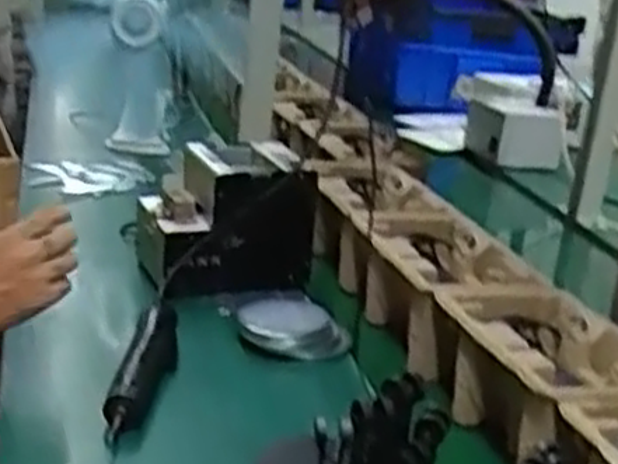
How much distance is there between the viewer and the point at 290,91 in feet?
5.945

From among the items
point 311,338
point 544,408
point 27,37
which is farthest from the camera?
point 27,37

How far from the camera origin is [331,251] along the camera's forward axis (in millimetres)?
1209

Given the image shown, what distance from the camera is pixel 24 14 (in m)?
2.180

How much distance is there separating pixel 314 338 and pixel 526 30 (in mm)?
1432

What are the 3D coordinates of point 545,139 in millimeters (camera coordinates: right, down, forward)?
(418, -163, 1798)

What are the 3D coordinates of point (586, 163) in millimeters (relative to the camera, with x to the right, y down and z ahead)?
(432, -106, 1585)

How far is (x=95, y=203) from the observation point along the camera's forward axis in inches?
56.92

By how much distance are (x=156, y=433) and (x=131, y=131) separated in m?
1.058

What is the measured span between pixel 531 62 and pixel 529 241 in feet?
1.258

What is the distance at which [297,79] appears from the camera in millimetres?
1805

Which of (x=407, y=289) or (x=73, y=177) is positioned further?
(x=73, y=177)

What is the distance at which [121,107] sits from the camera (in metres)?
1.813

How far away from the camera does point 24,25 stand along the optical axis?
2.199 meters

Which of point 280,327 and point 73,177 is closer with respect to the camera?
point 280,327

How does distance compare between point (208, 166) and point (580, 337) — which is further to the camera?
point (208, 166)

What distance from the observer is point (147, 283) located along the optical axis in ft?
3.709

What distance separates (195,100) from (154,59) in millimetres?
337

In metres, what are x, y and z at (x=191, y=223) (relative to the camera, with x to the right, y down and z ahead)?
(-0.133, -0.009, 1.132)

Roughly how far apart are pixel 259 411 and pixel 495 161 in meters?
1.025

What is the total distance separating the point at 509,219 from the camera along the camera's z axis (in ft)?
6.439

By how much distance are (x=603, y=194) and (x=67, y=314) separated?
0.871 m

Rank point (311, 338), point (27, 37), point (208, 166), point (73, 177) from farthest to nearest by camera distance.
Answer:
point (27, 37)
point (73, 177)
point (208, 166)
point (311, 338)
